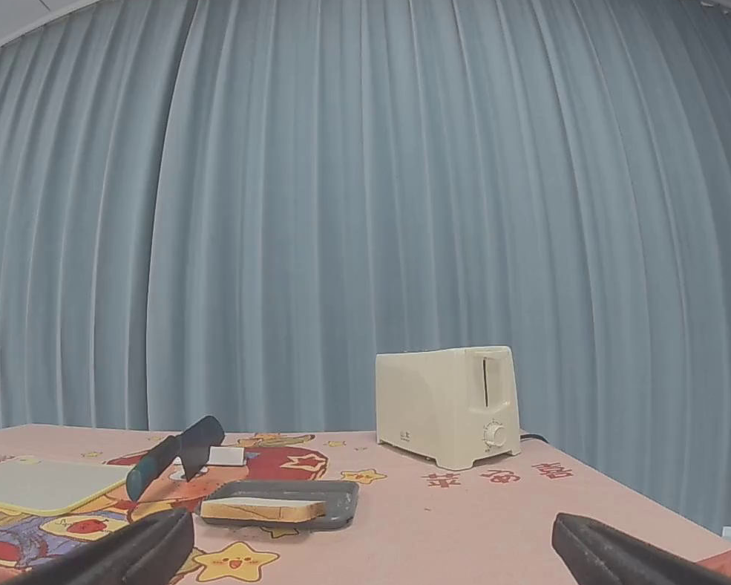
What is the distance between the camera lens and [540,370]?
1.219 m

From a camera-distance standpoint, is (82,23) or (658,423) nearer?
(658,423)

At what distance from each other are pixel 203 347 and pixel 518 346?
1076 mm

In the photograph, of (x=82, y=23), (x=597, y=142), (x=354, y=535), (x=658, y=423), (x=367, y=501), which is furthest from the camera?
(x=82, y=23)

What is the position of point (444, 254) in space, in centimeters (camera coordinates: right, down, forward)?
(26.7, -13.2, 130.3)

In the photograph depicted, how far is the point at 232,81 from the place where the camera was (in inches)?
57.25

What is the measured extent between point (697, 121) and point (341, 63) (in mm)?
1602

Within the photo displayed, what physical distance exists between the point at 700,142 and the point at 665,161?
265 millimetres

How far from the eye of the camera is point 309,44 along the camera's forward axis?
4.857 feet

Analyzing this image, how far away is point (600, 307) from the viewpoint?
1.237 metres

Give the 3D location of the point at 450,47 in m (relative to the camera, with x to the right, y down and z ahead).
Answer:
(0.343, -1.016, 1.438)

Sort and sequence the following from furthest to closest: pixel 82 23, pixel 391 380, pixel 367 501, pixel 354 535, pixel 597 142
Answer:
pixel 82 23, pixel 597 142, pixel 391 380, pixel 367 501, pixel 354 535

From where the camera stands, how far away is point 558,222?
130.2 cm

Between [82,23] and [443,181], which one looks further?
[82,23]

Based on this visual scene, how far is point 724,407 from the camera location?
114.4 centimetres

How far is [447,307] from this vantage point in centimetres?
128.0

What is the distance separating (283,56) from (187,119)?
47.3cm

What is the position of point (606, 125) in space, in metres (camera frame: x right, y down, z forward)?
(0.967, -0.695, 1.349)

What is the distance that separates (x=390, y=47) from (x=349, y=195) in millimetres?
698

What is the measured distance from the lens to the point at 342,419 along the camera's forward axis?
1.218 m

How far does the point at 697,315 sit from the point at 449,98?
1288mm

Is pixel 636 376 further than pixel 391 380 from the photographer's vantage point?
Yes

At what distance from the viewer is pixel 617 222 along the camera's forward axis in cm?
128.4
